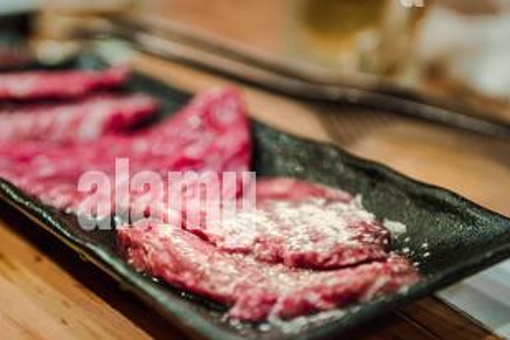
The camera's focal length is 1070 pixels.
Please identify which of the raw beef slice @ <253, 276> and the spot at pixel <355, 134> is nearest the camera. The raw beef slice @ <253, 276>.
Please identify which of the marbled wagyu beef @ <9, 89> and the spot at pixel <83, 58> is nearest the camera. The marbled wagyu beef @ <9, 89>.
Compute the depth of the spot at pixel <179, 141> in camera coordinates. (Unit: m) It's 0.429m away.
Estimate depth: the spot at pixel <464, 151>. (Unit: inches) Maybe 18.5in.
